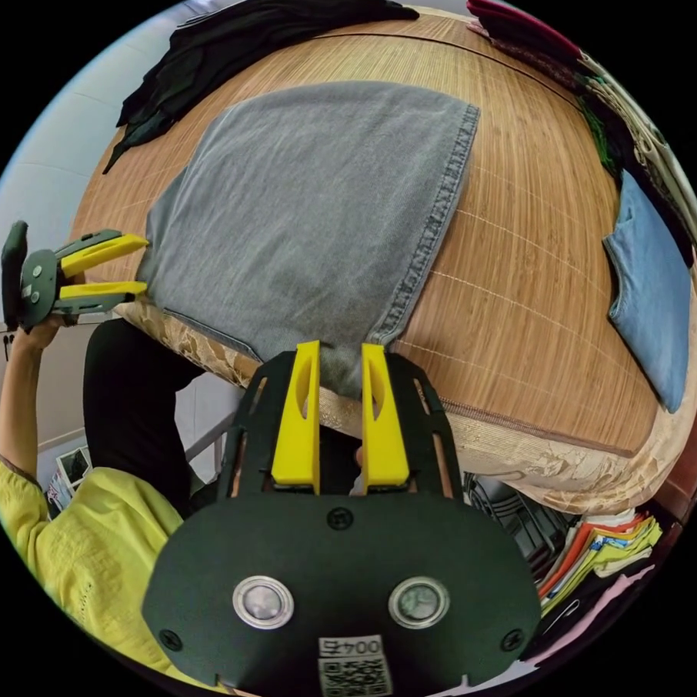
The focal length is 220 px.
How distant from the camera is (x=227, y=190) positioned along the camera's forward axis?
0.19 meters

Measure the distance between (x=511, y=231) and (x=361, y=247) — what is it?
156 millimetres

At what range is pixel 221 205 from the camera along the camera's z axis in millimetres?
192

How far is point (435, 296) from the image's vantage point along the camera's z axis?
6.92 inches

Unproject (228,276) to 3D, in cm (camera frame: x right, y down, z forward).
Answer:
(-12.6, -7.6, 19.7)

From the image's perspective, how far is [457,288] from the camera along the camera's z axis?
6.80 inches

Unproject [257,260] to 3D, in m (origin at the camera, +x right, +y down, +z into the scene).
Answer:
(-0.090, -0.088, 0.192)

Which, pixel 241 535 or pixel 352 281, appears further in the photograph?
pixel 352 281

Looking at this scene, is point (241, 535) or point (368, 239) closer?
point (241, 535)

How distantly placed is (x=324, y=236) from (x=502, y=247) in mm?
170

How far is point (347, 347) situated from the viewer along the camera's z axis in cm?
18.2

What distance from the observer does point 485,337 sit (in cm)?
17.0

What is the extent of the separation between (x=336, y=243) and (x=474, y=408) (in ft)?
0.63

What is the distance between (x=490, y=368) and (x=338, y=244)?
175 millimetres

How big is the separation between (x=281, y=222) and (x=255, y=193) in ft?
0.19

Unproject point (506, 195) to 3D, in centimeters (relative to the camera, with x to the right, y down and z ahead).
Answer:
(16.8, -16.3, 15.6)

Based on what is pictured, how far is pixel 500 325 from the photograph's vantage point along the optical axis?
167 mm

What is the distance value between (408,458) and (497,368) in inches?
6.21

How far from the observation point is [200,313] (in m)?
0.20

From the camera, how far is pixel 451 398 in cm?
17.7
